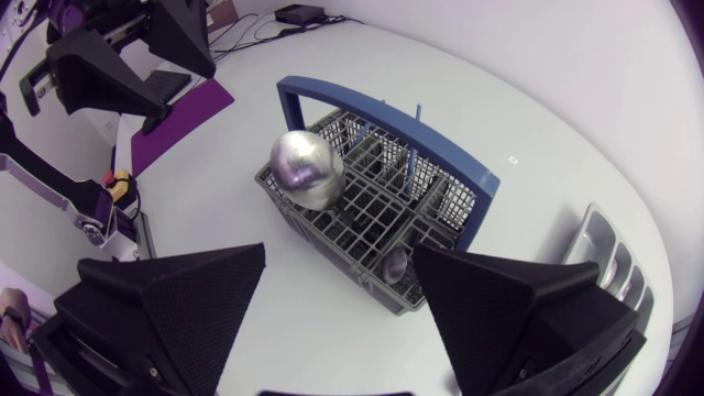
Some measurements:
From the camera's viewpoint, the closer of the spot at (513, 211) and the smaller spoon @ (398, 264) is the smaller spoon @ (398, 264).
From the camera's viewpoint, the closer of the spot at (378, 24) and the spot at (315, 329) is the spot at (315, 329).
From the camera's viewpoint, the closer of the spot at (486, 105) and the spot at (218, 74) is the spot at (486, 105).
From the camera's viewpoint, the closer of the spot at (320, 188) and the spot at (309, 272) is the spot at (320, 188).
